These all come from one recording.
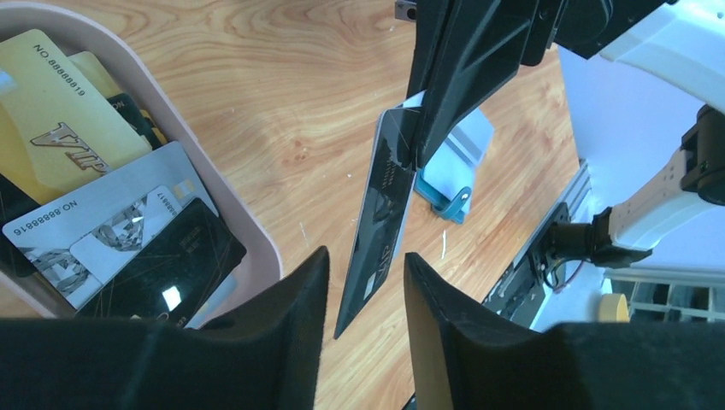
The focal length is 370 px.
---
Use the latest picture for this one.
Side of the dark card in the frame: left.
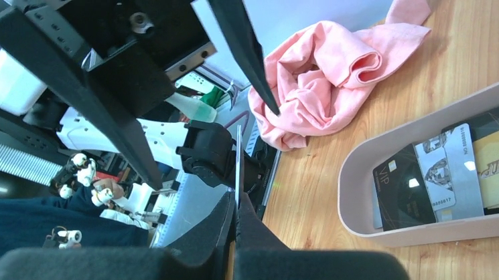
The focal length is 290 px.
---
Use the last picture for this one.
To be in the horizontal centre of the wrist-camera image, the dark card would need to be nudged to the left.
